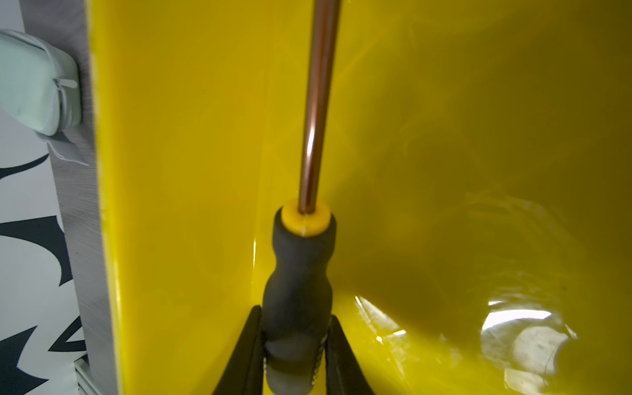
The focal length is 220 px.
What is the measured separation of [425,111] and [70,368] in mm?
706

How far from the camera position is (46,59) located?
0.632 ft

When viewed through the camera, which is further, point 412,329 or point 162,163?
point 412,329

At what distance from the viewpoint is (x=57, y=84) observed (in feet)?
0.647

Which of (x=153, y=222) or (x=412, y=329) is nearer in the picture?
(x=153, y=222)

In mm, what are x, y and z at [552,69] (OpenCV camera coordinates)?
(69, -33, 61)

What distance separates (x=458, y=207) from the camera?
7.8cm

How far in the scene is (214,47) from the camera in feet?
0.229

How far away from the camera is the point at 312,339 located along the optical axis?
0.237 ft

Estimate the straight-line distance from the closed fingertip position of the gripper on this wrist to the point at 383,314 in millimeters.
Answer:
39

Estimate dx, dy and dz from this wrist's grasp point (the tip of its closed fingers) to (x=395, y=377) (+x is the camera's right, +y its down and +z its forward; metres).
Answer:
(0.045, 0.033, 0.015)

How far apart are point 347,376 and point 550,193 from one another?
78mm

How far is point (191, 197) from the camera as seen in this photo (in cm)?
7.9

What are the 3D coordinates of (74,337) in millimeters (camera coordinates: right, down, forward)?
(-448, 255, 427)

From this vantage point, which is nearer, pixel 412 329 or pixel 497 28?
pixel 497 28

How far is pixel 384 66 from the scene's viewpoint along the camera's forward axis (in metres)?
0.080

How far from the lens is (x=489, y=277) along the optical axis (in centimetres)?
7.8

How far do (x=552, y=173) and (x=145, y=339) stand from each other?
0.480 feet

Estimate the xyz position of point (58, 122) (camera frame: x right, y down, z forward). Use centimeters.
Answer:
(-23.1, -6.5, 20.6)

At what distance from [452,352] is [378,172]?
76 millimetres

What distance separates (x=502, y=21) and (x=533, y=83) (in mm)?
19

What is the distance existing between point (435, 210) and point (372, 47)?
0.060 m

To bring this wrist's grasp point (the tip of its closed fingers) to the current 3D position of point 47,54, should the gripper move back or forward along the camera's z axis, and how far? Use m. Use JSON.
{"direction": "forward", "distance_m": 0.100}

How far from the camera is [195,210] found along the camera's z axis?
83 millimetres

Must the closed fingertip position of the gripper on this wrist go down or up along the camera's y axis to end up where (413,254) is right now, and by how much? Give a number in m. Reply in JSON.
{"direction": "up", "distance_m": 0.028}
